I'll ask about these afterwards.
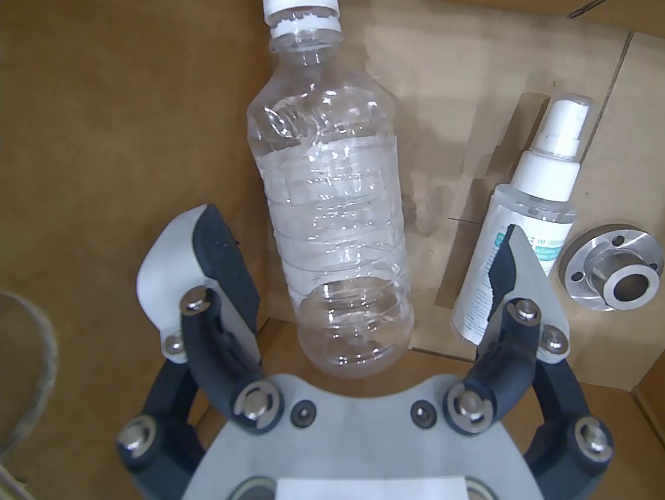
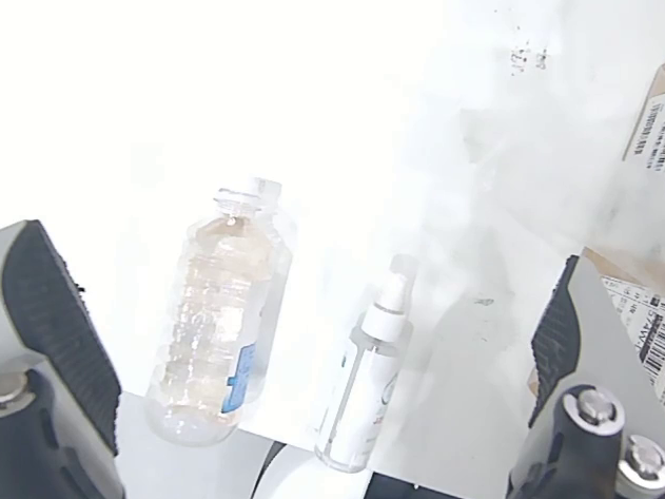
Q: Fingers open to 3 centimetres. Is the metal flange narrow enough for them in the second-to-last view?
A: nope
